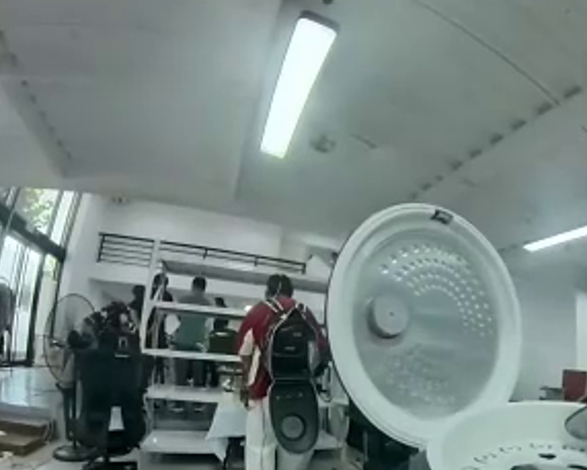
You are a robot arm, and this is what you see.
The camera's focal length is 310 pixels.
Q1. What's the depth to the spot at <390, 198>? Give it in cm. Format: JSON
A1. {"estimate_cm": 356.2}

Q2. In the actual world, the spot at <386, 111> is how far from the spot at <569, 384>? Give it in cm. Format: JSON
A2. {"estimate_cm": 448.7}

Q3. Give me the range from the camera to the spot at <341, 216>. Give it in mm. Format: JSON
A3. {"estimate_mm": 4102}

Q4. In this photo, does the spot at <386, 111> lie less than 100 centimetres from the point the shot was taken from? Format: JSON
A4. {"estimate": false}

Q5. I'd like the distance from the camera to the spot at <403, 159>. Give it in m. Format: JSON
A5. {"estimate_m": 2.861}

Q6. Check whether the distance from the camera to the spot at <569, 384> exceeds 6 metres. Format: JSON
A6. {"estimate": false}

